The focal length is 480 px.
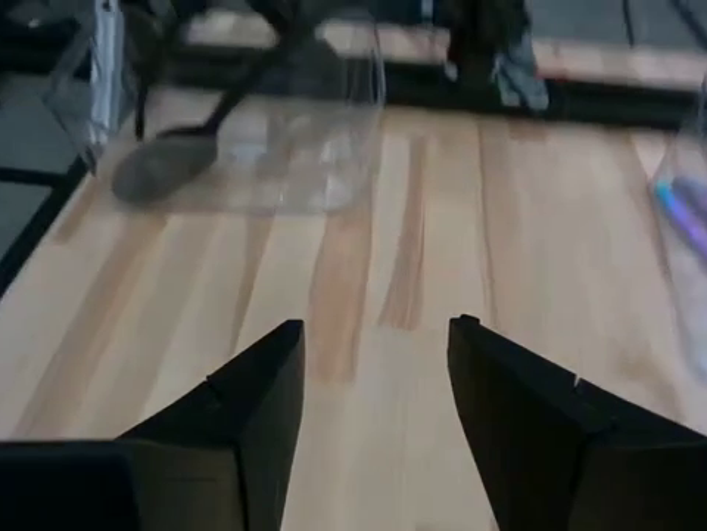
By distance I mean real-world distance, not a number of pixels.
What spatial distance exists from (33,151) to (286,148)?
5.515 ft

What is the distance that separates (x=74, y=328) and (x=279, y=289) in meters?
0.150

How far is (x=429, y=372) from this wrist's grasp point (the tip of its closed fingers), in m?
0.234

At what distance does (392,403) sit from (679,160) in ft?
1.321

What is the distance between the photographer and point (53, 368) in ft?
1.051

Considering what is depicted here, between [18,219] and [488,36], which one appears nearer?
[488,36]

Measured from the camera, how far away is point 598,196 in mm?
452

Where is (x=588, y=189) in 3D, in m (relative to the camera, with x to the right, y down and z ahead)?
(0.222, -0.072, 0.457)

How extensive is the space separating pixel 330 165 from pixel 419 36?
0.275 m

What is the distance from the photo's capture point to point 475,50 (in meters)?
0.490

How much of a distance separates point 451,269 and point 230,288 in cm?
17.6

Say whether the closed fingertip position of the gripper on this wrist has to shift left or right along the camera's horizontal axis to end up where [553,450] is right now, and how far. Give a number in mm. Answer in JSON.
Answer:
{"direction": "right", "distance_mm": 19}

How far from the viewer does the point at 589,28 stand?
93.17 inches

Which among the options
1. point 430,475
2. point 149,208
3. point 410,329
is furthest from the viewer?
point 149,208

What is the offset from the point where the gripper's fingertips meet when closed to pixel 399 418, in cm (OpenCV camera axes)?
(2.2, 8.1, 20.2)

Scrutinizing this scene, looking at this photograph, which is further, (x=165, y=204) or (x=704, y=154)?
(x=704, y=154)

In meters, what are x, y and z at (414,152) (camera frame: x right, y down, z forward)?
(0.061, -0.113, 0.483)

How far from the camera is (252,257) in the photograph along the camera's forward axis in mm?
389

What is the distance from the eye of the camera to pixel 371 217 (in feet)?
1.390

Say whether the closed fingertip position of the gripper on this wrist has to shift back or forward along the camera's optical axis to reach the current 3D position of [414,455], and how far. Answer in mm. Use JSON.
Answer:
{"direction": "forward", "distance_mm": 188}

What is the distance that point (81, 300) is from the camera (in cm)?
35.5

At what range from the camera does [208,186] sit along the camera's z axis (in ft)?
1.421

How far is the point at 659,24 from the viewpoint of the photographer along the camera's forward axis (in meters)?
2.454

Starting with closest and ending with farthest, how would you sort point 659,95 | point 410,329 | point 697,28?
point 410,329 < point 659,95 < point 697,28

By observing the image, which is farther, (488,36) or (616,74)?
(616,74)

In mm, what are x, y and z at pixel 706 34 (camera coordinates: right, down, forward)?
(1755, -1147, 2396)

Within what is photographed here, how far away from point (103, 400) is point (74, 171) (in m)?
0.244
